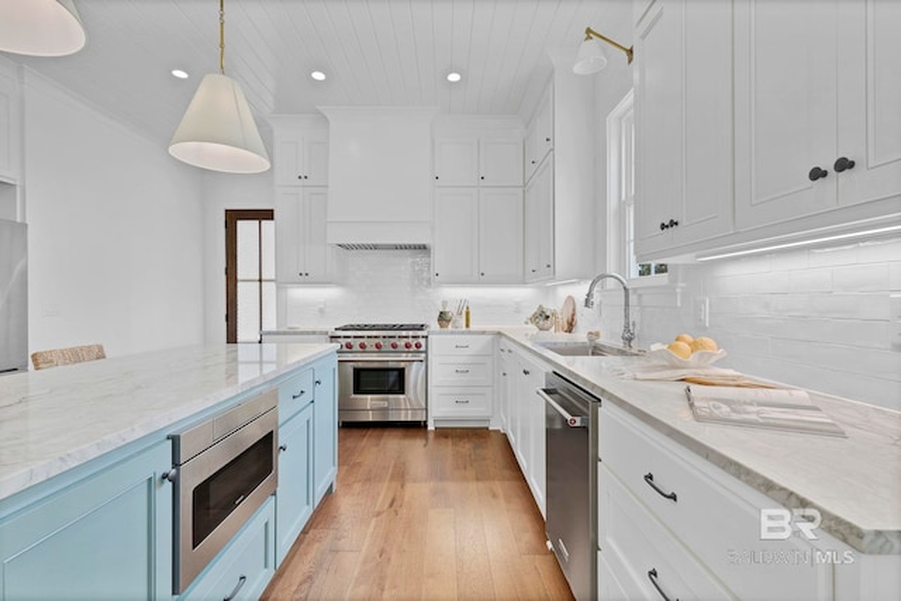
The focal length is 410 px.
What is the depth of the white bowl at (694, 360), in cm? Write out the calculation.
Opposite edges: (647, 352), (721, 359)
True span ~ 25.5 cm
Span in the image = sqrt((721 - 647)**2 + (359 - 352)**2) = 74 px
Depth = focal length * true span / span in the image = 410 * 25.5 / 74 = 141.3 cm
